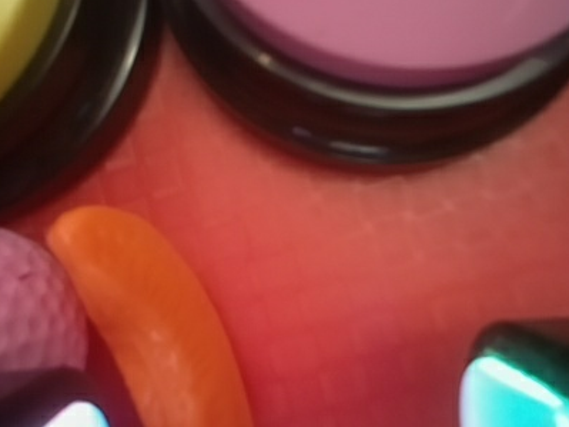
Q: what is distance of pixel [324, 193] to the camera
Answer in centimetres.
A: Around 9.3 centimetres.
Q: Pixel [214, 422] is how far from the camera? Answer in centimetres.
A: Roughly 7.4 centimetres from the viewpoint.
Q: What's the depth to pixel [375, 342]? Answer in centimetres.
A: Close to 8.9 centimetres.
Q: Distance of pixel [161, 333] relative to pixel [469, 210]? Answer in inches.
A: Estimated: 2.4 inches.
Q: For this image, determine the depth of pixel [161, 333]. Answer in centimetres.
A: It's roughly 7.3 centimetres from the lens.
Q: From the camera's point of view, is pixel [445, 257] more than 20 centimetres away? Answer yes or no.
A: No
